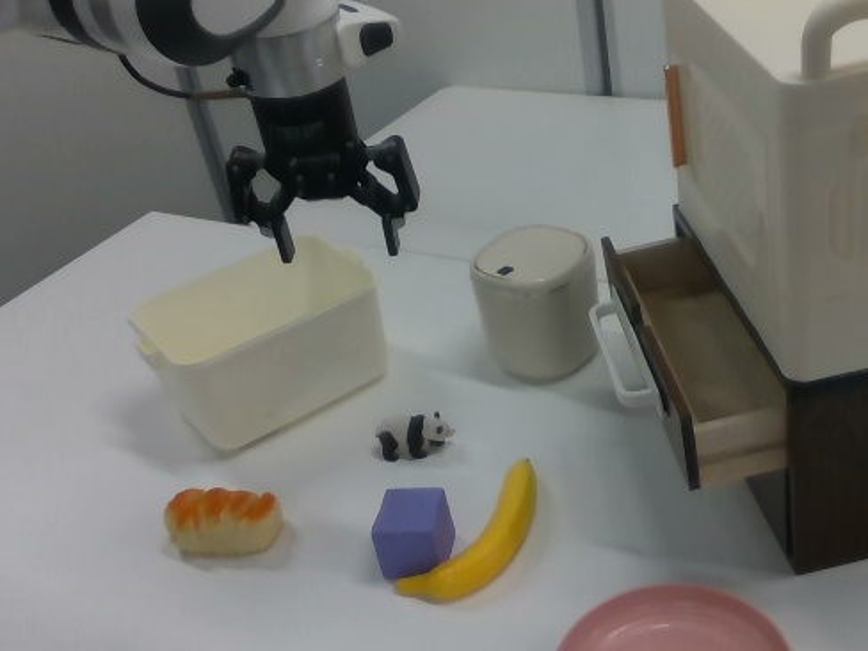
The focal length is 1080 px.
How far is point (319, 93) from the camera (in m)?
0.827
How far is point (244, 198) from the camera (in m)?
0.890
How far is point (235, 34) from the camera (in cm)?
70.4
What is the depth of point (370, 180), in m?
0.901
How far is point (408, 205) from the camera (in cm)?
89.3
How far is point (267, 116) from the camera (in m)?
0.821
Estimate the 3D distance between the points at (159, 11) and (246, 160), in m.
0.216
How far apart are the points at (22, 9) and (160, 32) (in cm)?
11.3
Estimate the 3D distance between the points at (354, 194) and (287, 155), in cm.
6.7
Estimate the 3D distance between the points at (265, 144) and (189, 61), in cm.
14.9
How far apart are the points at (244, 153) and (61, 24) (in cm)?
18.8
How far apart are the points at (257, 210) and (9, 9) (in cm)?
25.1
